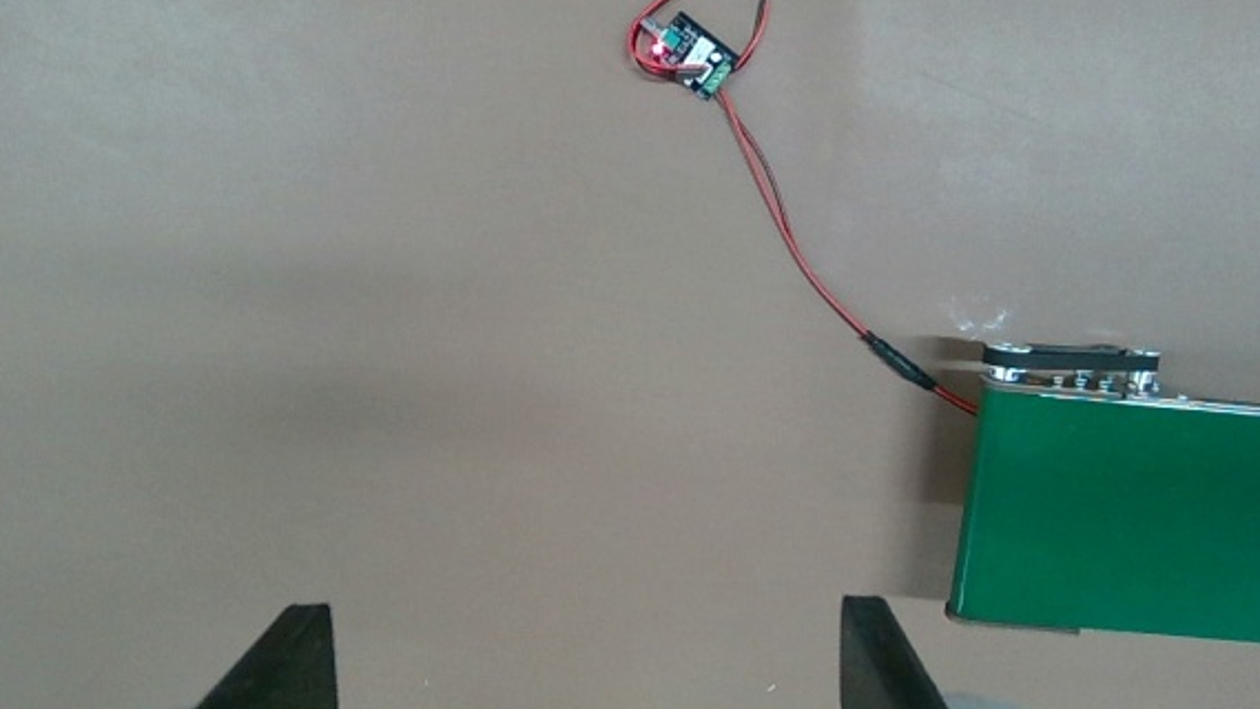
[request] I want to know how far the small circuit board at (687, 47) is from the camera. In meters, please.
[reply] ~0.545 m
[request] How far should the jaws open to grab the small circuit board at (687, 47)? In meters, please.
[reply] ~0.035 m
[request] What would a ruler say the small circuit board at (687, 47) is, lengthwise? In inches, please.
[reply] ~2.0 in
